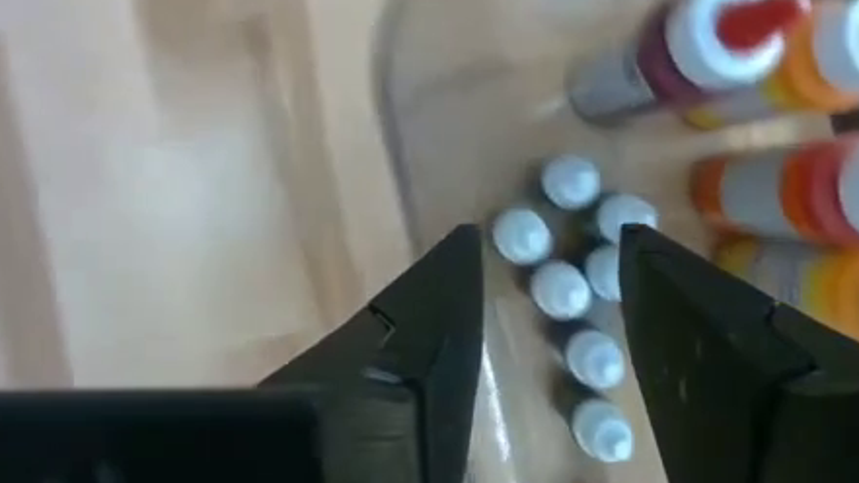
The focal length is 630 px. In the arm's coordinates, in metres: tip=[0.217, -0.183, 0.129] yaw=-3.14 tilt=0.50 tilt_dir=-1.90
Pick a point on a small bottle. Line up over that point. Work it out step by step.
Small bottle: pixel (598, 423)
Going straight down, the gripper lands at: (466, 241)
Error right in the image: about 0.046 m
Error up in the image: about -0.065 m
Image right, in the arm's axes = (cos(yaw), sin(yaw)) = (cos(-3.14), sin(-3.14)) = (-1.000, -0.002)
Image up, in the arm's axes = (-sin(yaw), cos(yaw)) = (0.002, -1.000)
Move = error right * image right + error up * image up = 0.046 * (-1.000, -0.002) + (-0.065) * (0.002, -1.000) = (-0.046, 0.065) m
New position = tip + move = (0.217, -0.183) + (-0.046, 0.065) = (0.171, -0.118) m
Distance to move = sqrt((-0.046)^2 + 0.065^2) = 0.080 m
Lined up before the move (within 0.02 m)? 0.080 >= 0.02, so no
